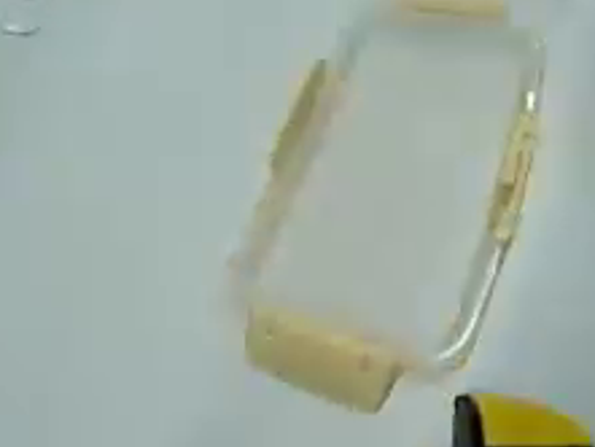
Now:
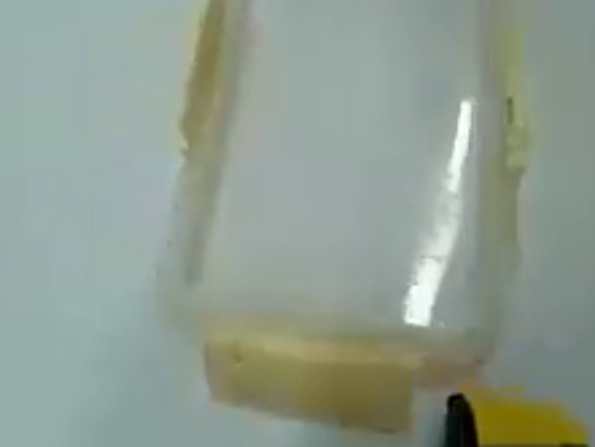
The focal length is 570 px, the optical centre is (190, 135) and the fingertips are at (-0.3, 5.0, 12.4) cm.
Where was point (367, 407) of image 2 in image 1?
[354, 385]
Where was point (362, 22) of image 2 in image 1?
[424, 109]
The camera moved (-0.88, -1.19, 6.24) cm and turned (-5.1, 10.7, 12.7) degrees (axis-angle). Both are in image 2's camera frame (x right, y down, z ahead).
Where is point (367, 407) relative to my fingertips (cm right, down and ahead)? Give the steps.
Same point in image 1: (354, 385)
Lens distortion: large, but it mostly cancels out here
Corrected for the turn = (354, 385) rotated by (5.1, -10.7, -12.7) degrees = (282, 291)
Disparity in y = 291 - 407 = -116 px
Pixels from centre = 291 - 135 = 156 px
Depth = (focal length * move down - pixels from centre * move ahead) / disparity = (570 * (-1.19) - 156 * 6.24) / (-116) = (-678.3 - 973.44) / (-116) = -1651.74 / (-116) = 14.2 cm
Right of the camera: about 5.0 cm
Down from the camera: about 7.7 cm
Offset = (right, down, depth) - fingertips = (5.0, 7.7, 14.2) - (-0.3, 5.0, 12.4) = (5.3, 2.7, 1.8) cm
Between the fingers? no
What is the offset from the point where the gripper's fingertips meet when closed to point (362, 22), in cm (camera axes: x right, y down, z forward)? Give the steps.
Same point in image 1: (424, 109)
Lens distortion: too large to triangulate
Depth: about 19.8 cm
Right of the camera: about 6.3 cm
Down from the camera: about -4.1 cm
Offset = (right, down, depth) - fingertips = (6.3, -4.1, 19.8) - (-0.3, 5.0, 12.4) = (6.6, -9.1, 7.4) cm
Between the fingers? no
